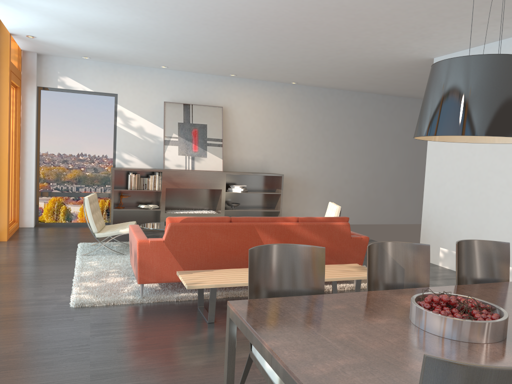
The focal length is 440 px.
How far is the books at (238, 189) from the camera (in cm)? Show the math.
Edges: (227, 189), (247, 189)
True span ≈ 40.3 cm
Span in the image = 247 - 227 = 20 px
Distance from the camera = focal length × true span / span in the image = 440 × 40.3 / 20 = 886.6 cm
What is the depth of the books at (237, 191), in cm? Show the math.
Edges: (226, 190), (248, 191)
True span ≈ 44.3 cm
Span in the image = √((248 - 226)² + (191 - 190)²) = 22 px
Distance from the camera = focal length × true span / span in the image = 440 × 44.3 / 22 = 886.0 cm
